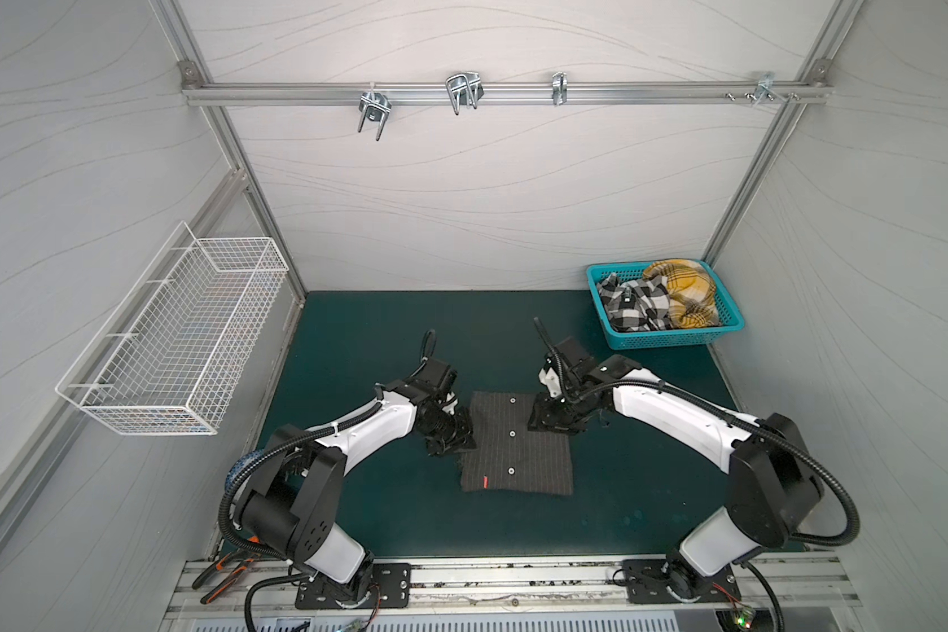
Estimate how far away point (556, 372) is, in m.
0.716
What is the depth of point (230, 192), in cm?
89.0
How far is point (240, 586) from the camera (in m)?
0.759
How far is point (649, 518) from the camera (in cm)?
83.8
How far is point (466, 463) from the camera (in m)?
0.874
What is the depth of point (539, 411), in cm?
76.6
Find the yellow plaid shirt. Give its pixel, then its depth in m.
(691, 288), 1.081 m
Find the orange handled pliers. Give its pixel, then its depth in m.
(233, 575), 0.744 m
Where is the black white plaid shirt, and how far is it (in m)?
(640, 304), 1.086 m
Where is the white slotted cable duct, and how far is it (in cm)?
(572, 626), 71.7 cm
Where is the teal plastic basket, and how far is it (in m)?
(731, 320), 1.068 m
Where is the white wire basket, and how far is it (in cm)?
(173, 356), 69.7 cm
